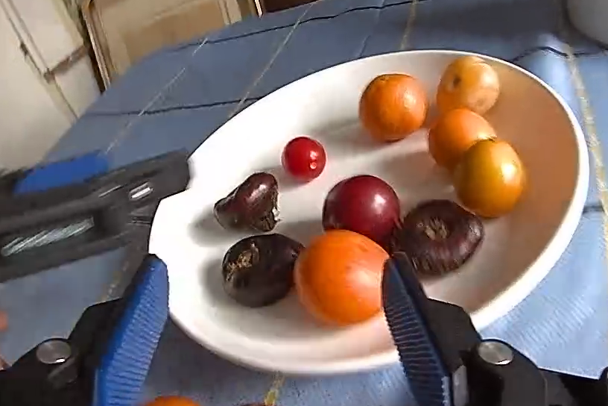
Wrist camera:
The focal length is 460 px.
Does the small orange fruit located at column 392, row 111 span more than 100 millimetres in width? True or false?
false

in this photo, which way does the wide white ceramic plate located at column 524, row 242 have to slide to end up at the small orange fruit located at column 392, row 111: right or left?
left

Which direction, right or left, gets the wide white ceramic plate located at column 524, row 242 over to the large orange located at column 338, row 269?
left

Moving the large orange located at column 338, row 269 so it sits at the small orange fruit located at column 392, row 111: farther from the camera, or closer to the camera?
farther

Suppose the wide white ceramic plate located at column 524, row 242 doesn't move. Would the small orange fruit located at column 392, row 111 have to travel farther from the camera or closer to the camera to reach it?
closer

